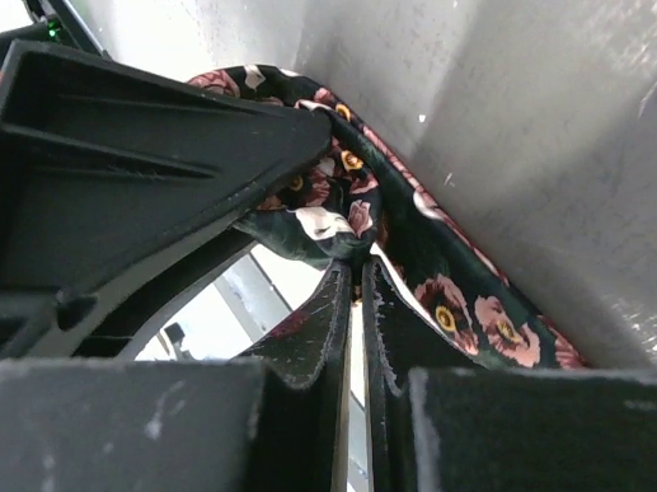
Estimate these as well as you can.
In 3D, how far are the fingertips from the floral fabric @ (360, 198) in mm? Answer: 22
